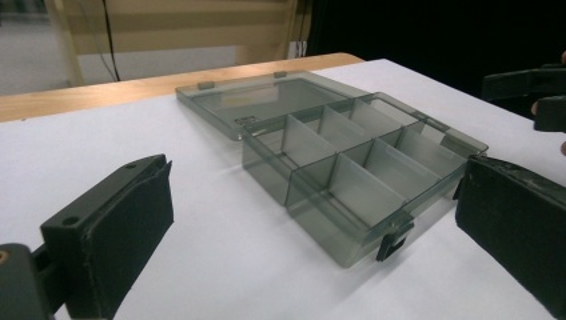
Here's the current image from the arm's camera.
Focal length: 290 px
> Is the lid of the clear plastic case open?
Yes, the lid is open and lying back on the table.
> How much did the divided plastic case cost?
Can't tell from the photo.
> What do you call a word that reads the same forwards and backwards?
A word that reads the same both ways is called a palindrome.
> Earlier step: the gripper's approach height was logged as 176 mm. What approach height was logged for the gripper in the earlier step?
176 mm
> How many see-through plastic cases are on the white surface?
There is one see-through plastic case.
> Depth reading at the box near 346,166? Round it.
I'd estimate 22 cm.
